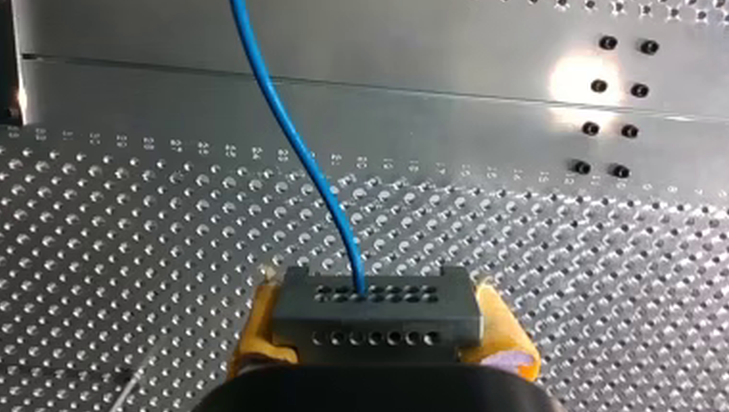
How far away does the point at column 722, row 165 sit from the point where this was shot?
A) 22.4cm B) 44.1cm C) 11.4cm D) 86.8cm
B)
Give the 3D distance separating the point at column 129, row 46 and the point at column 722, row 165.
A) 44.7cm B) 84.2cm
A)
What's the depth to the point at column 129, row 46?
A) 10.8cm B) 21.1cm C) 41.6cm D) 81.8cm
C)
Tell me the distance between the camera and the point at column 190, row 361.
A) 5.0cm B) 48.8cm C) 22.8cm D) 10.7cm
B)
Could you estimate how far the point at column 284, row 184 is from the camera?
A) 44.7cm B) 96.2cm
A)
